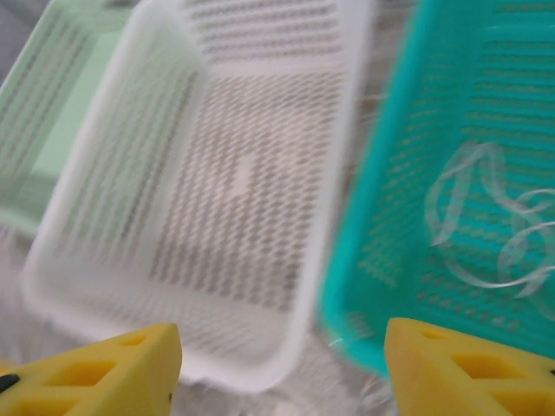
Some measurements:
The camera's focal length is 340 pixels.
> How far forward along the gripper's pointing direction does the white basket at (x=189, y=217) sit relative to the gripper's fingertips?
about 26.4 centimetres
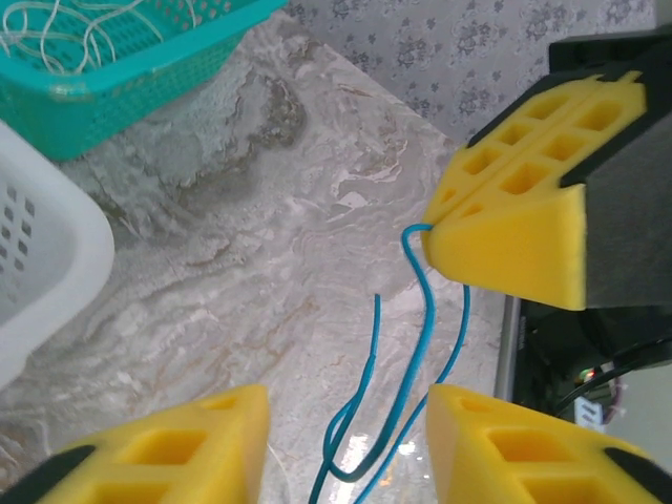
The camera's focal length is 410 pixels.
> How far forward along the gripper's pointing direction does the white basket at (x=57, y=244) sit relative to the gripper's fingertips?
about 9.2 centimetres
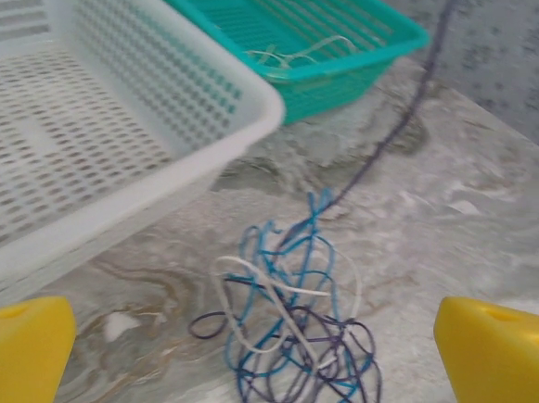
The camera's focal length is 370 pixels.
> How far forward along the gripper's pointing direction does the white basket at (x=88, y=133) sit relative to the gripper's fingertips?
about 25.5 centimetres
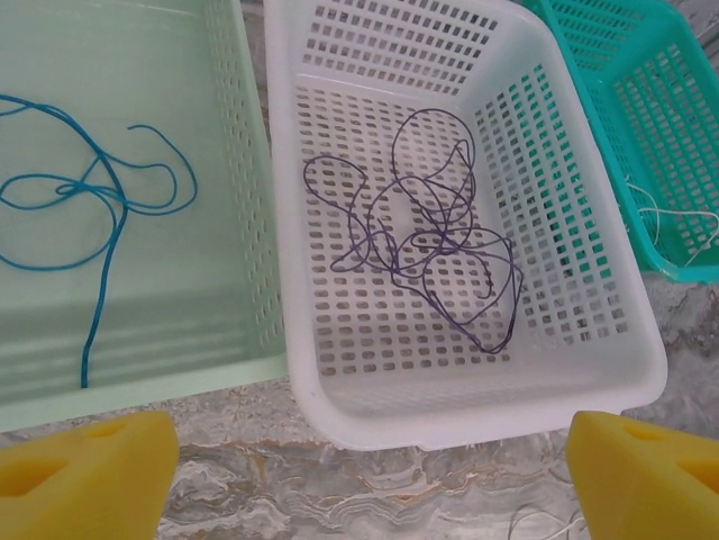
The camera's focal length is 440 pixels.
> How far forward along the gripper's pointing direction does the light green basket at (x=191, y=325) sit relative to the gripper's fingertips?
about 17.3 centimetres
